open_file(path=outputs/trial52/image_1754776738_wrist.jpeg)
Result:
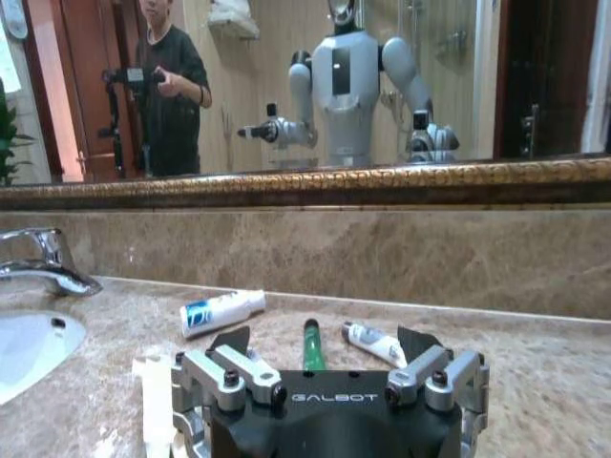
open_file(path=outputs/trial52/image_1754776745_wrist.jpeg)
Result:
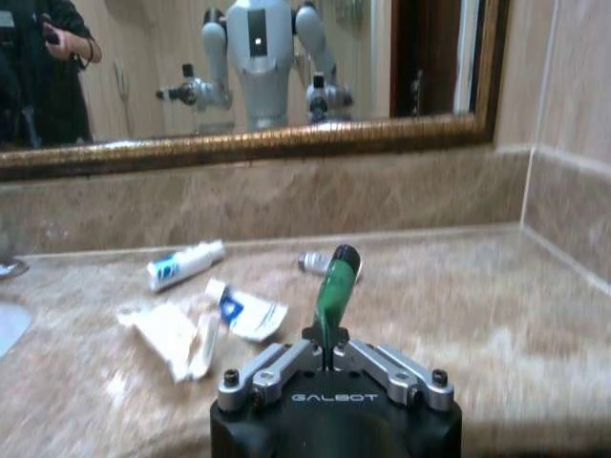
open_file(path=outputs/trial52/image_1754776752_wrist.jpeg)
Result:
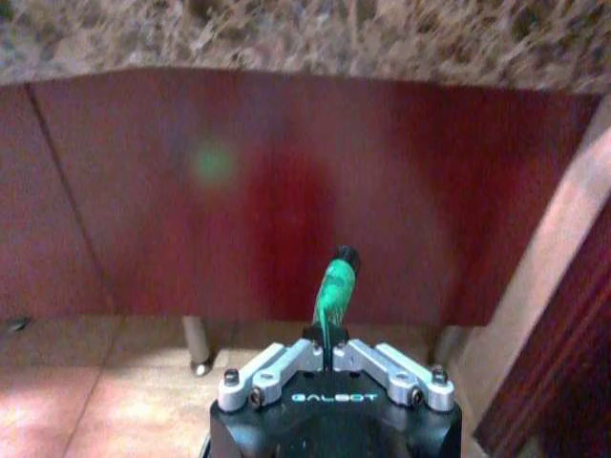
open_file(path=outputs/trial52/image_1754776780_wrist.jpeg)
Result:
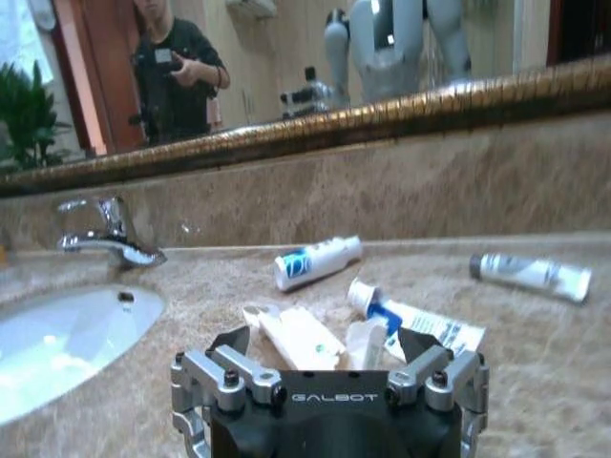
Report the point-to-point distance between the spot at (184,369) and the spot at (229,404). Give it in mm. approx. 40 mm
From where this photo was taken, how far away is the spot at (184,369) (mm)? approx. 147 mm
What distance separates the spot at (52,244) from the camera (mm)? approx. 862 mm
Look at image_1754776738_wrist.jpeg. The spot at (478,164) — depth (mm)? approx. 444 mm
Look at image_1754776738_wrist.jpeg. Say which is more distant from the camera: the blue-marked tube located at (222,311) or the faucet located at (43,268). the faucet
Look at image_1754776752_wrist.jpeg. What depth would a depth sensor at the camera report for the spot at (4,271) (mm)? approx. 538 mm
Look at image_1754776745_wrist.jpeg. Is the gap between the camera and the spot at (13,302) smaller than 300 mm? no
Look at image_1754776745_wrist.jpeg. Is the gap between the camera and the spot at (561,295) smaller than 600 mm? yes
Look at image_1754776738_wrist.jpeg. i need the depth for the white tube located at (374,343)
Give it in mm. approx. 414 mm
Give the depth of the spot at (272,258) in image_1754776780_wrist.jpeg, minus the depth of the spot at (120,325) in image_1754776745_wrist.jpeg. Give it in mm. 94 mm
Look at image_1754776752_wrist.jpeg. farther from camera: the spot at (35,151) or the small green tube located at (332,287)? the spot at (35,151)
